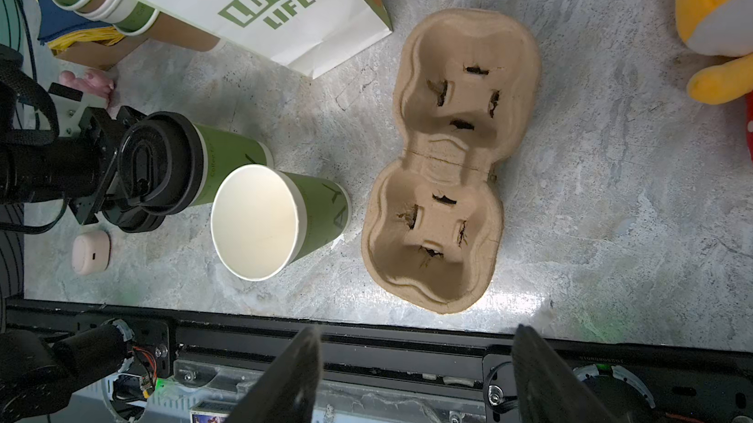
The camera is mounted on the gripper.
Suppose the robot picks up the black lid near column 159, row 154, then the brown cup carrier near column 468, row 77. Which way does its hand move between the picks, left or right? -> Right
If this picture were rotated 180 degrees, would the brown cup carrier end up to the left or right of the black lid? -> Left
Printing this photo line by line beginning at the top, would the brown cup carrier start printing later than the black lid? -> No
Would a line sliding down from the top of the photo reach the black lid before the brown cup carrier? -> No
